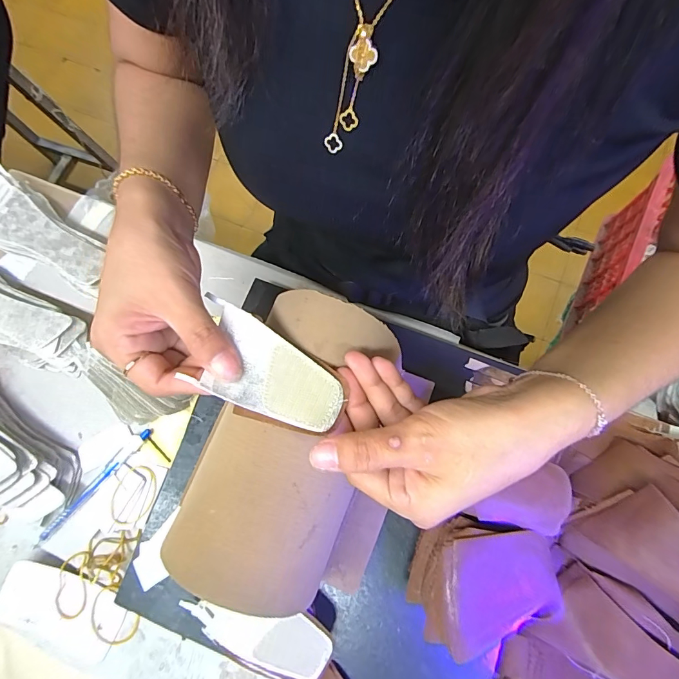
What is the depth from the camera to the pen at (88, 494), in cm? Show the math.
Opposite edges: (149, 429), (37, 545)
Physical size across the view ≈ 14.8 cm
Size in pixels = √((149 - 37)² + (545 - 429)²) = 161 px
Focal length ≈ 390 px
Distance from the camera = focal length × physical size / size in pixels = 390 × 14.8 / 161 = 35.9 cm
